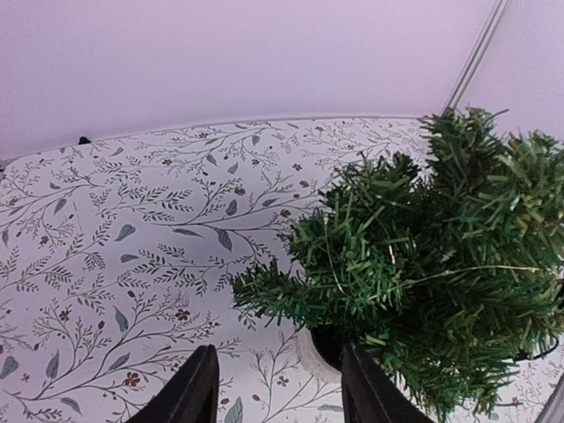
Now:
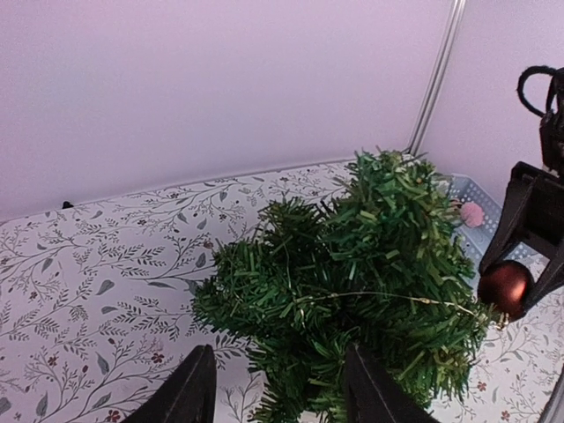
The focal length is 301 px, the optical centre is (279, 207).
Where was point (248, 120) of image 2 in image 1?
[289, 62]
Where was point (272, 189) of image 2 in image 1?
[307, 138]
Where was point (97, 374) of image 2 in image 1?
[114, 332]
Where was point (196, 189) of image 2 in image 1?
[226, 131]
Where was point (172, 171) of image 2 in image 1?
[201, 109]
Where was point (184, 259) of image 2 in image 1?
[213, 205]
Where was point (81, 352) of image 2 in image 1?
[97, 306]
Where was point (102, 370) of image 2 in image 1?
[120, 327]
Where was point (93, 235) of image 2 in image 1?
[113, 174]
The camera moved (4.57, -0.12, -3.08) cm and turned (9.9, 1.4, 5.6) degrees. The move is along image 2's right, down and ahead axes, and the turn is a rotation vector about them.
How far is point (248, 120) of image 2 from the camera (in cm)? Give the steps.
In image 1: (289, 62)
Lens distortion: too large to triangulate
Depth ~ 59.8 cm
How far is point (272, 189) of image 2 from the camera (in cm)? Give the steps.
In image 1: (307, 138)
Lens distortion: small
Corrected for the turn = (307, 138) rotated by (-9.9, -1.4, -5.6) degrees = (295, 189)
Parallax in x = 295 - 272 = 23 px
Pixels from centre = 295 - 279 = 16 px
Depth = (focal length * move right - pixels from centre * move ahead) / parallax = (301 * 4.57 - 16 * (-3.08)) / 23 = (1375.57 - (-49.28)) / 23 = 1424.85 / 23 = 61.9 cm
